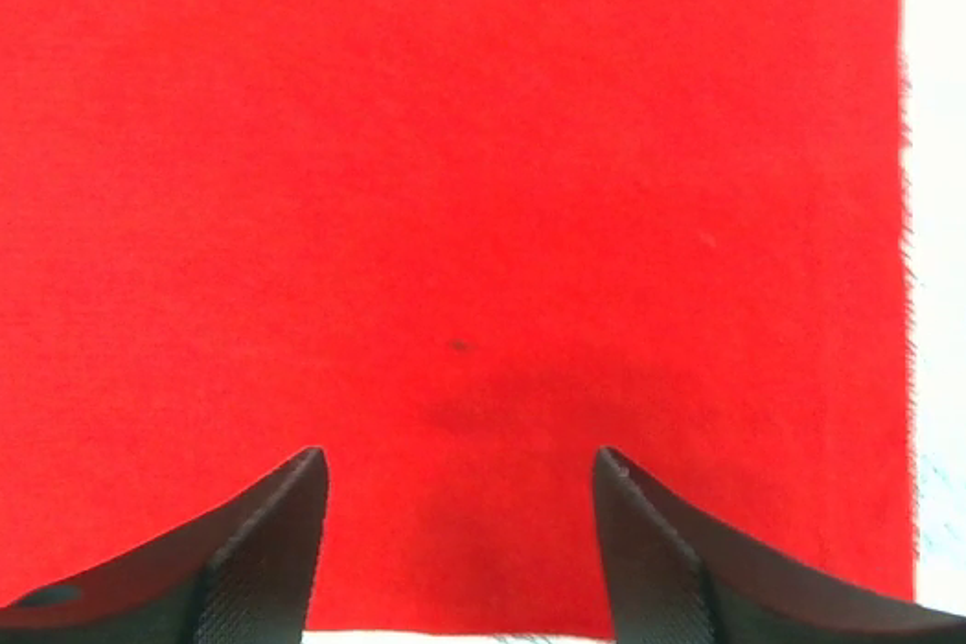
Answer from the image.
(1) Say how far the tool tip is from the red cloth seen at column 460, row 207. Use cm.
Solution: Approx. 7.5 centimetres
